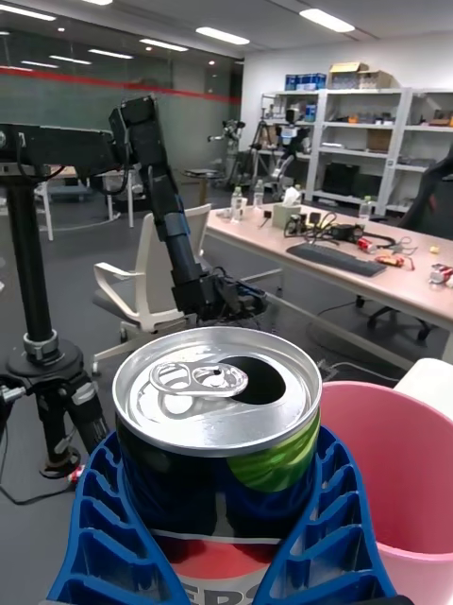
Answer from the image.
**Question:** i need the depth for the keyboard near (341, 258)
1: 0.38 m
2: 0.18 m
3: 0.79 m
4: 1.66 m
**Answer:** 4

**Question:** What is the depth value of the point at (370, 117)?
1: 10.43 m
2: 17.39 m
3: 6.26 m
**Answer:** 3

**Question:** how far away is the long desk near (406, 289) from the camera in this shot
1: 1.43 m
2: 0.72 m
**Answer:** 1

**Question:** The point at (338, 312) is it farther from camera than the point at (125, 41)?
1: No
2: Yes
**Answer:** 1

